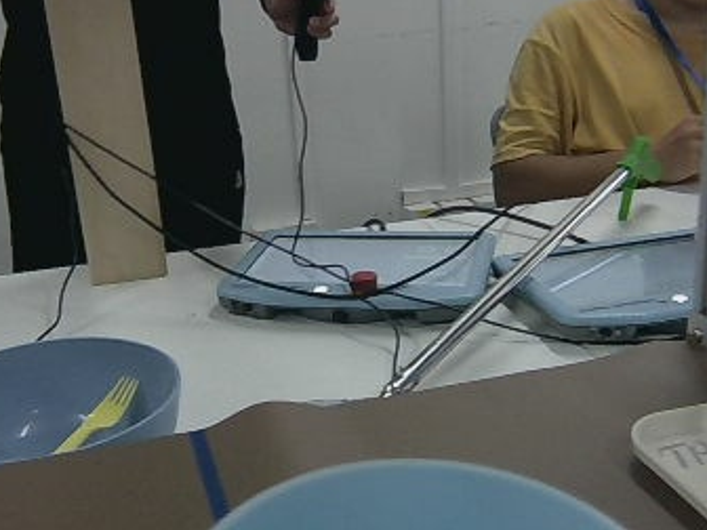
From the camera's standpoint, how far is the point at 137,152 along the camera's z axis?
3.769 feet

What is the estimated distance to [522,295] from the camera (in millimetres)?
1036

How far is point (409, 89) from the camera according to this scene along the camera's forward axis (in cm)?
255.5

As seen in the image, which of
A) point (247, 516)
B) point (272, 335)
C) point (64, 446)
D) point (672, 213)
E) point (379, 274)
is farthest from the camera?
point (672, 213)

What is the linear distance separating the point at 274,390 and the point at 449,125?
6.013 feet

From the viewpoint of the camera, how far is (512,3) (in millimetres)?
2572

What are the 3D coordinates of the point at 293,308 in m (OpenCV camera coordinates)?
(-0.064, 0.046, 1.037)

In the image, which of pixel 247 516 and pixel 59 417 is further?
pixel 59 417

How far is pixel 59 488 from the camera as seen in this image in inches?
22.34

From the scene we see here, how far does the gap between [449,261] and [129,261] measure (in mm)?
387

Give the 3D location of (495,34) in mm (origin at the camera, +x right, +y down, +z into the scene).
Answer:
(374, -608, 2588)

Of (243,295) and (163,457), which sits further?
(243,295)

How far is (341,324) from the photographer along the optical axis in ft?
3.362

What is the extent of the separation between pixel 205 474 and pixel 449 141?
2.147 meters

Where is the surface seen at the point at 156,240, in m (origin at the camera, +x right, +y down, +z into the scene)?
(-0.237, -0.029, 1.177)

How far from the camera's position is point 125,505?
54.8 cm

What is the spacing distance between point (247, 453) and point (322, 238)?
630mm

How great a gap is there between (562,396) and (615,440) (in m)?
0.061

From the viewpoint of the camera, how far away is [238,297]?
1.059 metres

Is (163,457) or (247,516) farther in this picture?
(163,457)

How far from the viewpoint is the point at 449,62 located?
2.569 m

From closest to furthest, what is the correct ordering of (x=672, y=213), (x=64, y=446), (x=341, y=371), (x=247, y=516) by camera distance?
(x=247, y=516) < (x=64, y=446) < (x=341, y=371) < (x=672, y=213)

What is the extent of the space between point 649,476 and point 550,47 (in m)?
1.136
